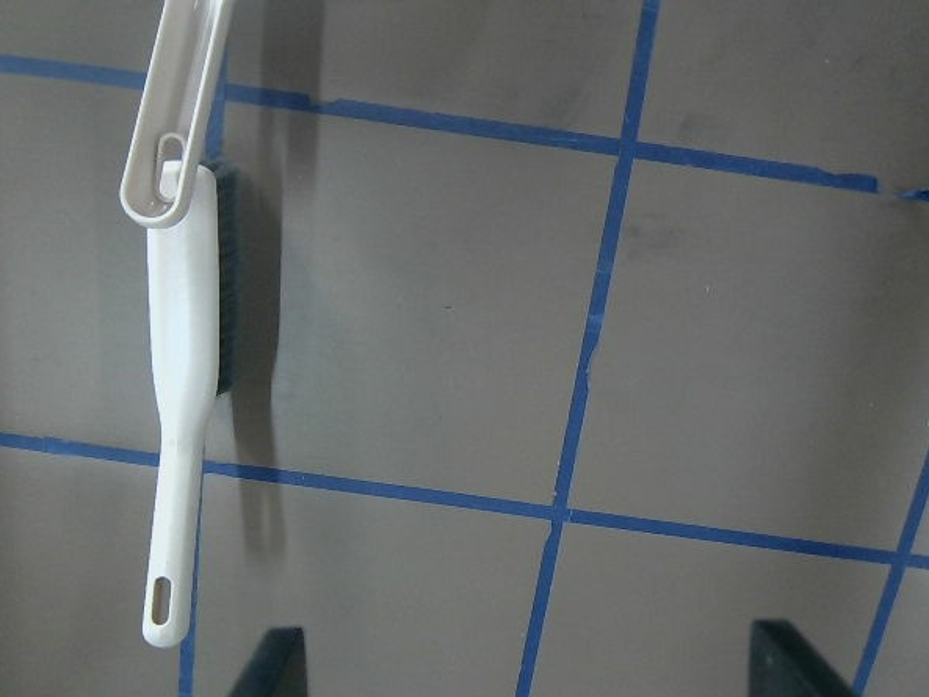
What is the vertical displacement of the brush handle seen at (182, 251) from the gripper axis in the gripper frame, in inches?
4.0 up

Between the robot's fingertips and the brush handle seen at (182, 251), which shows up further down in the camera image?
the robot's fingertips

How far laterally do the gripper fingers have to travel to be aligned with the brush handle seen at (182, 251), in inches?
6.8 to the left

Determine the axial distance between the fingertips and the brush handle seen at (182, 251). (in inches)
9.7

